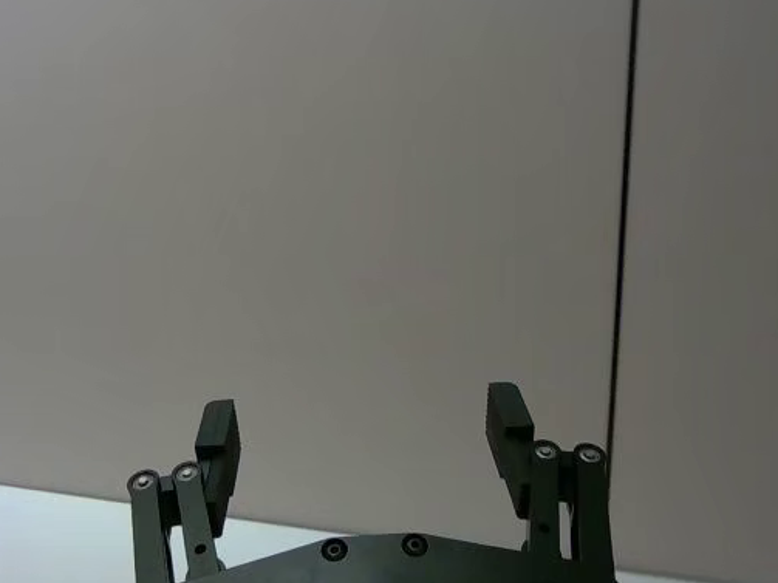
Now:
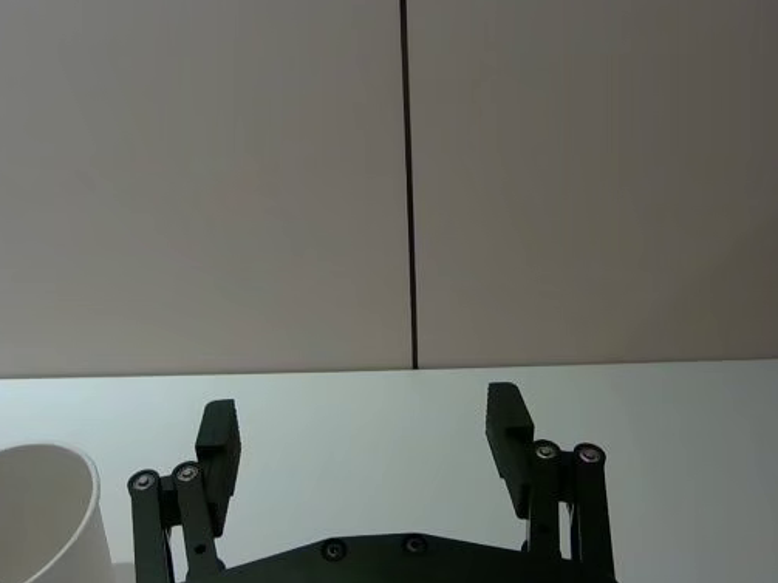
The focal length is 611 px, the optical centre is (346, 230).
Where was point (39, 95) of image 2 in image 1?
[250, 246]
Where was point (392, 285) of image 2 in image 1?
hidden
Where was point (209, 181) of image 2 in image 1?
[401, 342]
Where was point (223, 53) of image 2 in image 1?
[432, 222]
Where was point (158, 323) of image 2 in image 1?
[327, 477]
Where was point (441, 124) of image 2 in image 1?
[657, 309]
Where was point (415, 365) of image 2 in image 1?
hidden
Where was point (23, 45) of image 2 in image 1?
[245, 202]
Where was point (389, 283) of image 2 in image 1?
hidden
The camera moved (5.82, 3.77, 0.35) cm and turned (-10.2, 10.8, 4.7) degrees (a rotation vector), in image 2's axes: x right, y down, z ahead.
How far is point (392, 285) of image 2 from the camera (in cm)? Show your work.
Match in image 1: hidden, so can't triangulate
Estimated depth: about 47.6 cm
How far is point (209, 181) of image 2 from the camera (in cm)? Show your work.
Match in image 1: (401, 342)
Lens distortion: small
Corrected for the turn = (401, 342) rotated by (10.2, -10.8, -4.7) degrees = (290, 232)
Parallax in x = 290 - 209 = 81 px
Pixels from centre = 290 - 346 = -56 px
Depth = (focal length * move right - pixels from centre * move ahead) / parallax = (611 * 5.82 - (-56) * 0.35) / 81 = (3556.02 - (-19.6)) / 81 = 3575.62 / 81 = 44.1 cm
